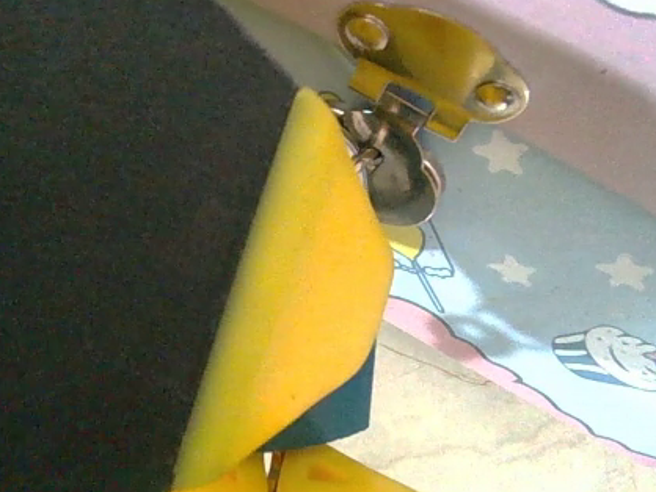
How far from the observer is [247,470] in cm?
7.8

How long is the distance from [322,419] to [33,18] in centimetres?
5.9

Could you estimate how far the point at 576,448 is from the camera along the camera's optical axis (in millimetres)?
178

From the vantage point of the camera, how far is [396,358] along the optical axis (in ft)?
0.581

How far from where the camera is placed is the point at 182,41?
4.3 centimetres

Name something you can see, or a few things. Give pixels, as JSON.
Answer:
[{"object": "brass-coloured hasp", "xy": [433, 55]}, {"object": "padlock", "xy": [397, 173]}]

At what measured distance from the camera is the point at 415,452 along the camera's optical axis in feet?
0.574

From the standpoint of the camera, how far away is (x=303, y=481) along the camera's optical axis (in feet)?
0.258

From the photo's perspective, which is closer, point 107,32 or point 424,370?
point 107,32

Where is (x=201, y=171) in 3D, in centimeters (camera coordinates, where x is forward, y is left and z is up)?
(4.5, 0.9, 0.6)

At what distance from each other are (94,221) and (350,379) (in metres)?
0.048

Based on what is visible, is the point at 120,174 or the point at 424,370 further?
the point at 424,370

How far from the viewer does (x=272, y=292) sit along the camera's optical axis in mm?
50

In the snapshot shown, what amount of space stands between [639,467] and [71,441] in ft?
0.585

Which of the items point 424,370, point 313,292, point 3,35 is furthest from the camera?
point 424,370

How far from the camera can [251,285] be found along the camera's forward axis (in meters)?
0.049

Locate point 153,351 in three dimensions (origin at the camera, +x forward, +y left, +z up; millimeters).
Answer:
(45, 13, -8)
